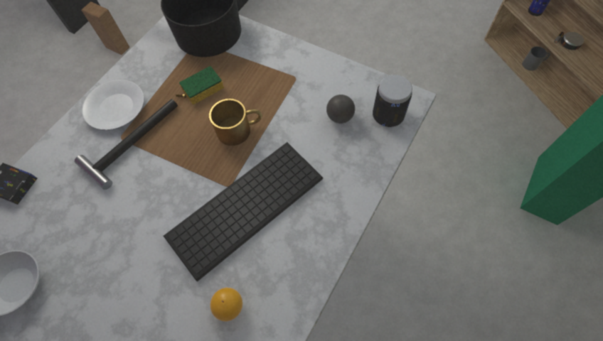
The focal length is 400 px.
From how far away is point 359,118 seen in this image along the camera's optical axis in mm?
1006

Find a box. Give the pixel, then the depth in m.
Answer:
[14,183], 0.925 m

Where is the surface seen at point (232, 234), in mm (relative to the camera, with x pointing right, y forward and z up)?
(-149, 861, -139)

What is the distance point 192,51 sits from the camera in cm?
110.3

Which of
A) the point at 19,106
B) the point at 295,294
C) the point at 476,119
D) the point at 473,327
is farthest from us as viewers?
the point at 19,106

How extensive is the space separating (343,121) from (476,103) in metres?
1.28

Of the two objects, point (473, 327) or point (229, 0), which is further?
point (473, 327)

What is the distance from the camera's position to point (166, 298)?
2.690 ft

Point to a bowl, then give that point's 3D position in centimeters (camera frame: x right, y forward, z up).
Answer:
(17, 279), at (-60.7, 84.5, -23.3)

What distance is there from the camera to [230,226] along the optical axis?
2.859 ft

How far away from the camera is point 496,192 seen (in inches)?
68.78

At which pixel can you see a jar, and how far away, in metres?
[392, 100], 0.895 metres

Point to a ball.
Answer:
(340, 109)

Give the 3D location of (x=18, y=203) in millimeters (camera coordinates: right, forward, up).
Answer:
(-666, 929, -78)

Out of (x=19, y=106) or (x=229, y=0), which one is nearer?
(x=229, y=0)

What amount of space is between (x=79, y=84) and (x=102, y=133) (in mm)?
1347

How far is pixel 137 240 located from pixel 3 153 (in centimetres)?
153.6

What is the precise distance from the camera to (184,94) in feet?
3.43

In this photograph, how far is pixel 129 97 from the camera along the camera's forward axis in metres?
1.06

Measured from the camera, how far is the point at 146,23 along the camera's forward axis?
7.578 feet

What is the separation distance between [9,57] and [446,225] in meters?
2.48
